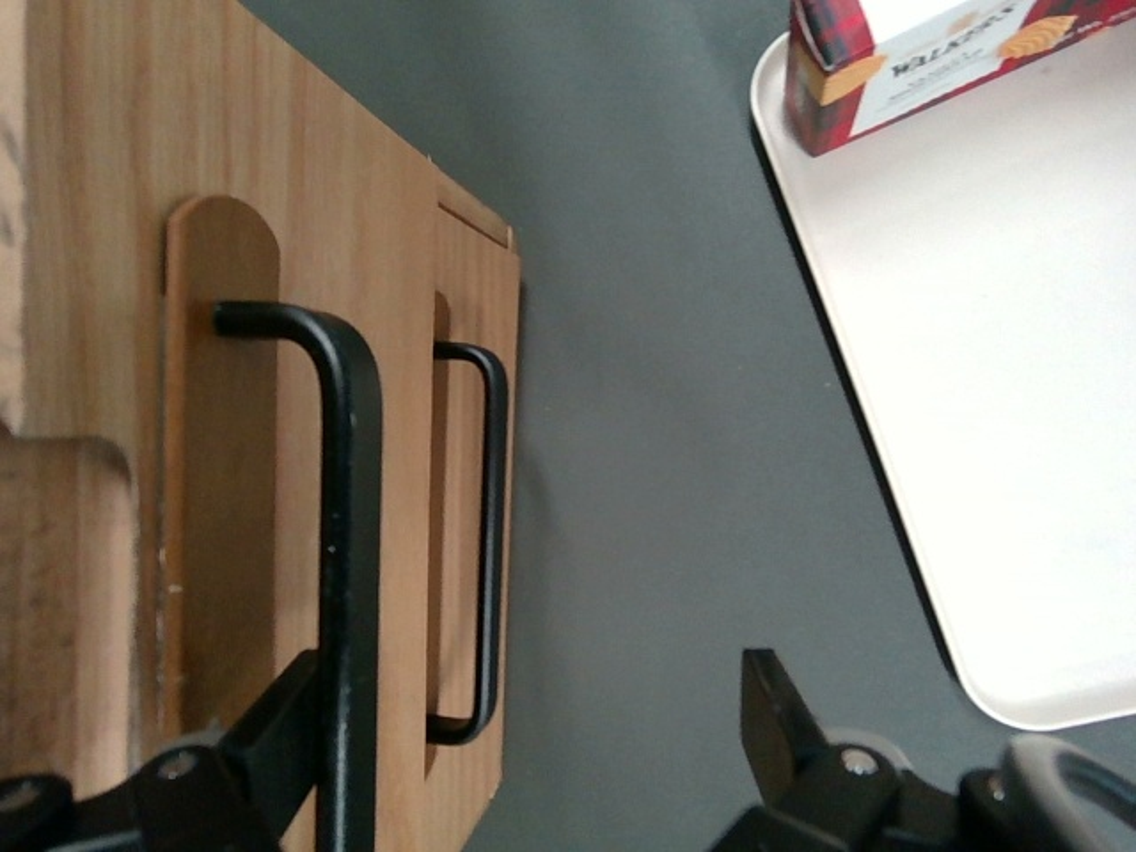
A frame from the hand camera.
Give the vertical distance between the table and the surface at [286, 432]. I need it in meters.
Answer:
0.235 m.
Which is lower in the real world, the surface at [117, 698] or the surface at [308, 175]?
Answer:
The surface at [308, 175].
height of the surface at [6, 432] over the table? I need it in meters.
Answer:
0.300 m.
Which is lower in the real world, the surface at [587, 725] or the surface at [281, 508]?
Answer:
The surface at [587, 725].
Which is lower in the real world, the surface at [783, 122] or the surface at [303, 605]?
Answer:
The surface at [783, 122].
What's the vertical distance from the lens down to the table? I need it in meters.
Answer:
0.393 m.
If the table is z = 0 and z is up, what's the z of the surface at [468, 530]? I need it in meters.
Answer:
0.102 m.
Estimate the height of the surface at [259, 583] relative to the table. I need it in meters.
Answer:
0.250 m.
